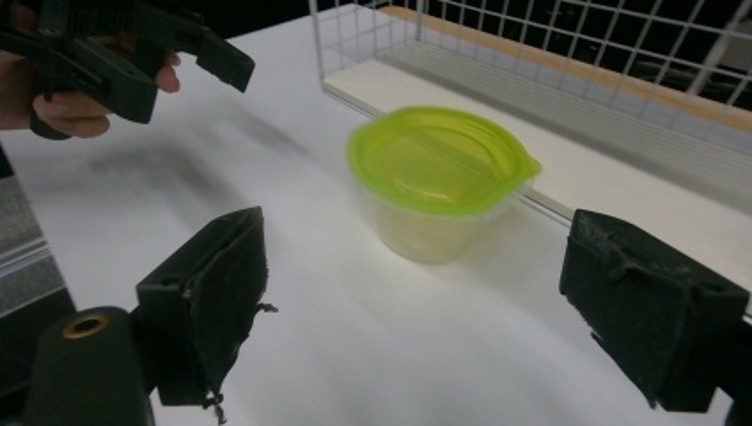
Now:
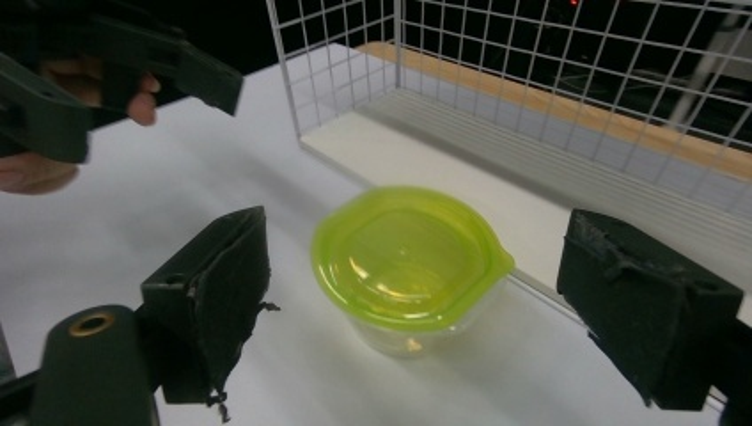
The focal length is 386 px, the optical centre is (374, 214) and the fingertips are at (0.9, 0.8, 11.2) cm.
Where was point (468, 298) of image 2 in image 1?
[496, 193]
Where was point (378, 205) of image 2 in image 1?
[408, 121]
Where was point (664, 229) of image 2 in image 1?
[677, 165]
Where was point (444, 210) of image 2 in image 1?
[472, 128]
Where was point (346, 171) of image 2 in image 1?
[369, 109]
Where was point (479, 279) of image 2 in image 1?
[508, 179]
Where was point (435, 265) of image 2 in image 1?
[461, 172]
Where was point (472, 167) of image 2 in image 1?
[493, 110]
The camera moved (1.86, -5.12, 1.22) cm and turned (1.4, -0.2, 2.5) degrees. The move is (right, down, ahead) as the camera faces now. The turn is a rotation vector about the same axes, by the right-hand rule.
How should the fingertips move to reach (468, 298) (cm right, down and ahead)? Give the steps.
Same point in image 1: (496, 193)
Lens distortion: small
Without the rotation = (496, 193) rotated by (-1.4, 0.2, -2.5) degrees = (497, 197)
Parallax in y = 197 - 298 = -101 px
Pixels from centre = 197 - 214 = -17 px
Depth = (focal length * move down - pixels from centre * move ahead) / parallax = (386 * (-5.12) - (-17) * 1.22) / (-101) = (-1976.32 - (-20.74)) / (-101) = -1955.58 / (-101) = 19.4 cm
Right of the camera = (x - centre x) * depth / focal length = (468 - 374) * 19.4 / 386 = 4.7 cm
Down from the camera = (y - centre y) * depth / focal length = (298 - 214) * 19.4 / 386 = 4.2 cm
Offset = (right, down, depth) - fingertips = (4.7, 4.2, 19.4) - (0.9, 0.8, 11.2) = (3.8, 3.4, 8.2) cm
Would closing now pinch that exact spot? no
